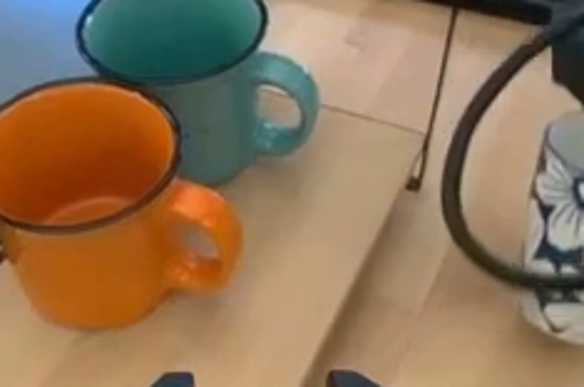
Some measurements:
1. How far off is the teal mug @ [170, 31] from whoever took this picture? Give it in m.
0.500
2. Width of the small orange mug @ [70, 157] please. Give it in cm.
9.8
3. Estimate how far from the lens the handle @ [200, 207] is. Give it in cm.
39.6
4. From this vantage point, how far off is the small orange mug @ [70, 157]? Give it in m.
0.454
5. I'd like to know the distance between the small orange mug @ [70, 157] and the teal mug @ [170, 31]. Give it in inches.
4.4
